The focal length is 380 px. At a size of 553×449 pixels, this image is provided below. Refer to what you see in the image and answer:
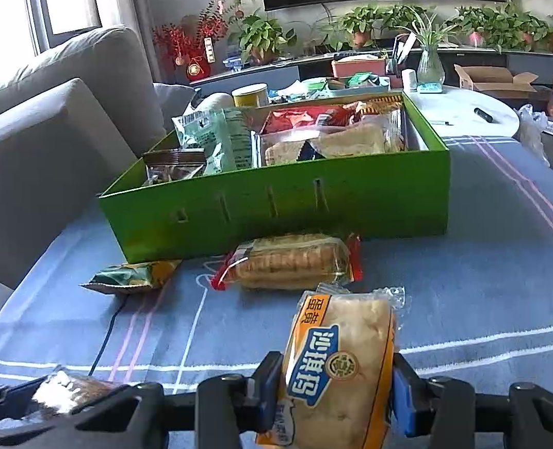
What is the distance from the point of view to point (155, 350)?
0.739 ft

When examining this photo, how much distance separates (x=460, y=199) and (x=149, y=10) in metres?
2.369

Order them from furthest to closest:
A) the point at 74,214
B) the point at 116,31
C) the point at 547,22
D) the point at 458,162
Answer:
1. the point at 547,22
2. the point at 74,214
3. the point at 116,31
4. the point at 458,162

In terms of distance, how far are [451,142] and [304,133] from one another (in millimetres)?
196

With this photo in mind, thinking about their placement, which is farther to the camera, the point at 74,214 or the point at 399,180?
the point at 74,214

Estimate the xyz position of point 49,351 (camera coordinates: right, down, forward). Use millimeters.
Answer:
(-179, 90, 246)

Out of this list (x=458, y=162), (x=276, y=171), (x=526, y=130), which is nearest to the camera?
(x=276, y=171)

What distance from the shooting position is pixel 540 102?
187.8 centimetres

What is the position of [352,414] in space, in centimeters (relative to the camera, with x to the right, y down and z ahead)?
(2.1, 5.5, 10.0)

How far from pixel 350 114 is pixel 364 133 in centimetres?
6.0

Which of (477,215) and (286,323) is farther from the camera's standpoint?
(477,215)

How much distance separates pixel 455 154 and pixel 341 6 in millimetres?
2177

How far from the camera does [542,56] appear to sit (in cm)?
187.9

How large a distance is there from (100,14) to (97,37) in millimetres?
1803

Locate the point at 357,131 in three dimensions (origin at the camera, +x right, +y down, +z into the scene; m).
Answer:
(0.066, -0.080, 0.312)

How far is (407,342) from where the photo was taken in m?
0.188

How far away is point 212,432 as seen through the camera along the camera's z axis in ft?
0.217

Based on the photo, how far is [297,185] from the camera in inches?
10.30

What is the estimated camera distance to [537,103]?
188.1 centimetres

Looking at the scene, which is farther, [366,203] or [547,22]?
[547,22]

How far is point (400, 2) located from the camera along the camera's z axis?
2041 mm

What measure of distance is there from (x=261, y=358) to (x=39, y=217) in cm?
54.6

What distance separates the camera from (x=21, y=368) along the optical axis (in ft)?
0.772
